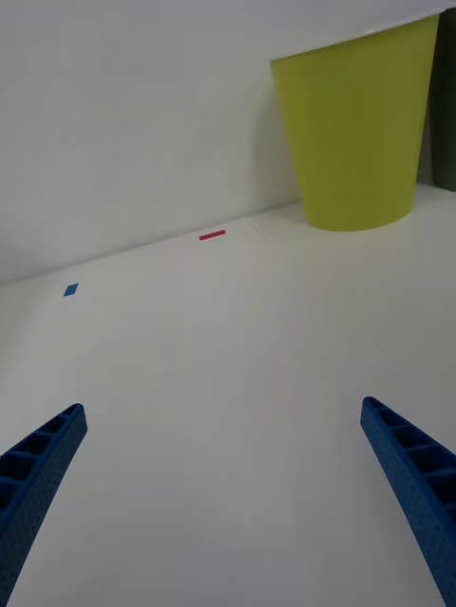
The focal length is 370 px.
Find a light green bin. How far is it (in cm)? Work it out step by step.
Location: (355, 134)
Edges: (353, 40), (397, 219)
Span in pixels = √((397 − 353)² + (219 − 40)²) = 184 px
Actual span ≈ 23.1 cm
Depth = focal length × actual span ÷ span in pixels = 370 × 23.1 ÷ 184 = 46.5 cm
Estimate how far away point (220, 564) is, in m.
0.194
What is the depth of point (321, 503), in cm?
21.1
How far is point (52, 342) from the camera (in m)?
0.461
